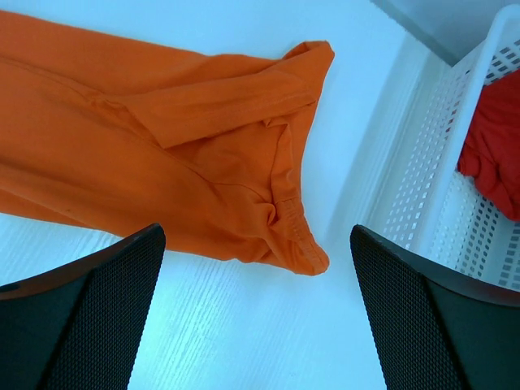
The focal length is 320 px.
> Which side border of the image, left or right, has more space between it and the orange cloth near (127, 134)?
right
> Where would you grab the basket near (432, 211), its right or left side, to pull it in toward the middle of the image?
left
